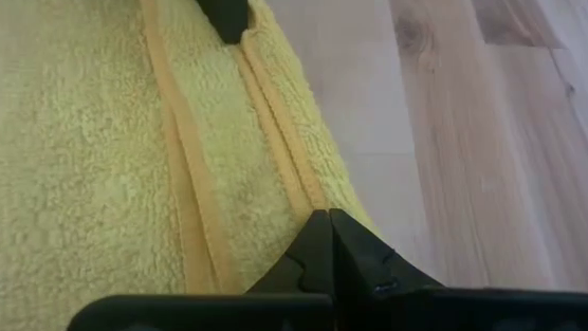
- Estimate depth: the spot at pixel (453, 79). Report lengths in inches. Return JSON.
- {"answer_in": 5.7}
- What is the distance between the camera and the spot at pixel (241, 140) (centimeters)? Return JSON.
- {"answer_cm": 12.0}
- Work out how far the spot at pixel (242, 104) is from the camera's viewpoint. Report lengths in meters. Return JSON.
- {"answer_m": 0.126}
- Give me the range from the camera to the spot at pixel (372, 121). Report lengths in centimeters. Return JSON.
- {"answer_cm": 13.4}
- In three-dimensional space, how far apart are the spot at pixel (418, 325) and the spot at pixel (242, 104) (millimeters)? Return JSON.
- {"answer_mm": 98}
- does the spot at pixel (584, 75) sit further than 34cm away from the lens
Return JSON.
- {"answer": false}
